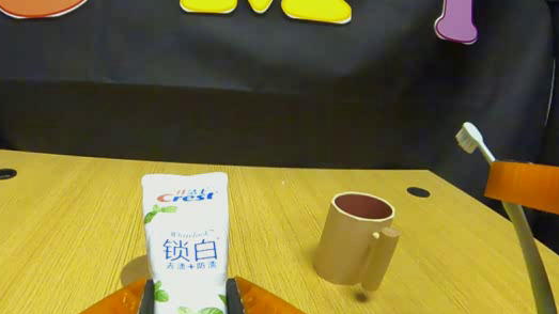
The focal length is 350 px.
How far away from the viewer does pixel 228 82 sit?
2.025ft

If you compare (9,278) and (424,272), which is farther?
(424,272)

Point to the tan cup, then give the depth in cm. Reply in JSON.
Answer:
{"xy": [357, 238], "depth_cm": 32.9}

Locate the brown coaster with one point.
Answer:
(130, 272)

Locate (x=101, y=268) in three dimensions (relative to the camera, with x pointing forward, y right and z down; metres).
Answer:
(0.307, -0.180, 0.138)

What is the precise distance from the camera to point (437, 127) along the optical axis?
77.4 centimetres

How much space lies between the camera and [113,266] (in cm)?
31.5

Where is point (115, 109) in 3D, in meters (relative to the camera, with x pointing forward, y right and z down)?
(0.584, -0.305, -0.102)

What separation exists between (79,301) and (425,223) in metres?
0.527

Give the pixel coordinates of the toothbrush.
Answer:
(517, 221)

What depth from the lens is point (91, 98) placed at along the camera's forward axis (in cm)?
56.1

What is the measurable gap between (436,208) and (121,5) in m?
0.736

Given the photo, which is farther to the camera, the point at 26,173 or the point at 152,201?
the point at 26,173

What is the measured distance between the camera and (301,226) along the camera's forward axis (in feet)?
1.587

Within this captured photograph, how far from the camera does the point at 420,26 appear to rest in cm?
65.3

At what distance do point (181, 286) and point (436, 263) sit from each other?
1.394ft

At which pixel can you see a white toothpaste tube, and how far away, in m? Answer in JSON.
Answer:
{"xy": [186, 221], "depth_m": 0.131}

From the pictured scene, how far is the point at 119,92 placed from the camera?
1.879 ft

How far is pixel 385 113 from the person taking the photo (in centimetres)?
72.3

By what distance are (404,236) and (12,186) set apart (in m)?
0.630

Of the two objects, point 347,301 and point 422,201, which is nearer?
point 347,301
